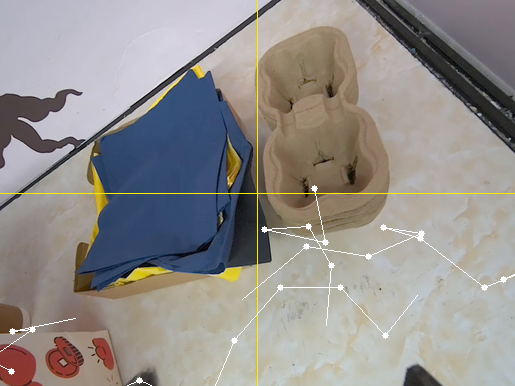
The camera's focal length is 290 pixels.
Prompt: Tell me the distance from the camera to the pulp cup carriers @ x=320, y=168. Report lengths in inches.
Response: 11.9

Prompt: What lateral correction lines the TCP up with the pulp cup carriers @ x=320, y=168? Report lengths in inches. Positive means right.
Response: 1.8

